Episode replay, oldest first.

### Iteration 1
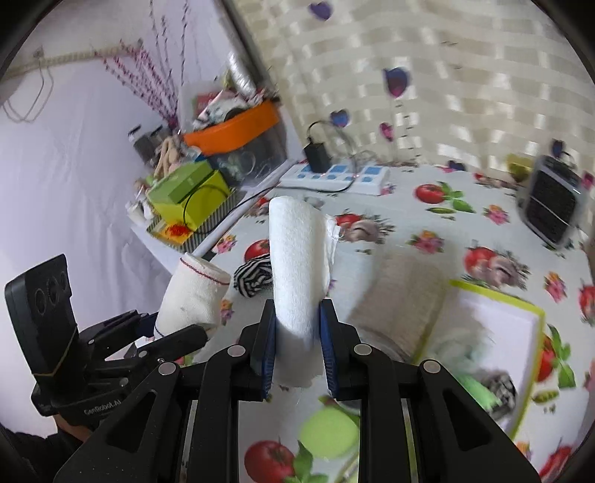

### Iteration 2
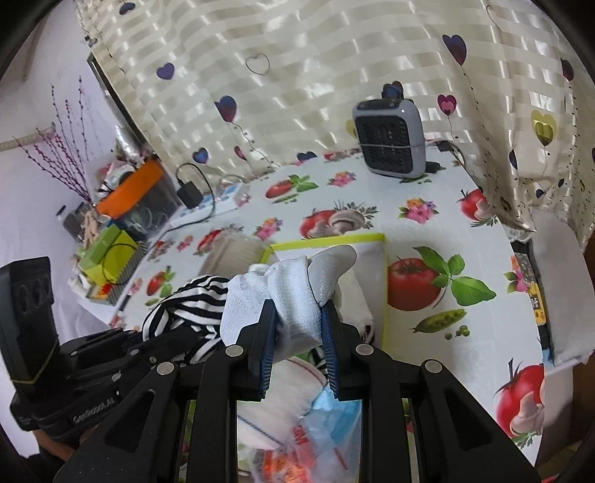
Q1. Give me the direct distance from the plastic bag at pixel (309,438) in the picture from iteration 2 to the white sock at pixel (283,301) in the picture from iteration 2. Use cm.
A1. Looks like 10.8 cm.

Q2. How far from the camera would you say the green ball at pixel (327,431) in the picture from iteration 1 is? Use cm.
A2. Its depth is about 14.7 cm.

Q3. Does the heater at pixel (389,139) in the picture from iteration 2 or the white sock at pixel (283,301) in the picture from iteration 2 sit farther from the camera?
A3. It would be the heater.

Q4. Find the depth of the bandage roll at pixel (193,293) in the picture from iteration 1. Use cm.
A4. It's 14.3 cm away.

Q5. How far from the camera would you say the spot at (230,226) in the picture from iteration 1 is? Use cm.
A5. About 55.2 cm.

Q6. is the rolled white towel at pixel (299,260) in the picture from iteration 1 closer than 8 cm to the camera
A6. No

